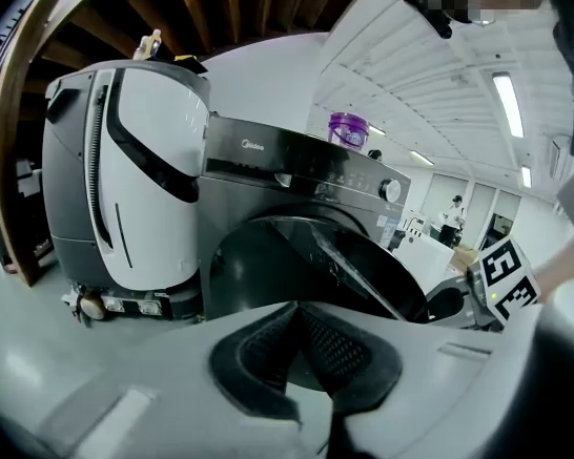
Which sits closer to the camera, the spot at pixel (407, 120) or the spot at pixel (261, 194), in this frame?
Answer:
spot at pixel (261, 194)
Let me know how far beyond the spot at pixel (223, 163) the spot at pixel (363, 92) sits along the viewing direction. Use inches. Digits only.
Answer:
76.9
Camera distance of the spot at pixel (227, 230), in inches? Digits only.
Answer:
14.3
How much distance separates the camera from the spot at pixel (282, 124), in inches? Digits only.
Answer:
62.9
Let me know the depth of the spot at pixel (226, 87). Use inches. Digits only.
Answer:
47.0
